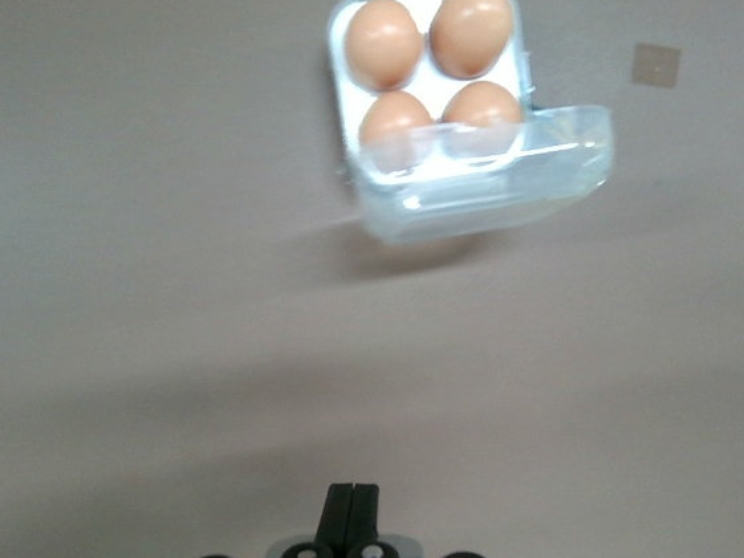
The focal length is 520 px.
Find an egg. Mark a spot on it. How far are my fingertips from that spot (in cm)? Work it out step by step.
Where the fingertips would meet: pixel (353, 514), depth ≈ 16.4 cm
Egg: pixel (471, 25), depth ≈ 24.8 cm
Forward = object depth - fingertip depth = 24.8 - 16.4 = 8.4 cm
Right of the fingertips ≈ 5.2 cm
Down from the fingertips ≈ -20.5 cm
Straight-line distance = √(forward² + right² + down²) = √(8.4² + 5.2² + (-20.5)²) = 22.8 cm
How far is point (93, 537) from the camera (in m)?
0.322
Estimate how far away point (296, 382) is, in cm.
31.9
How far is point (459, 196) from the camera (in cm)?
24.2
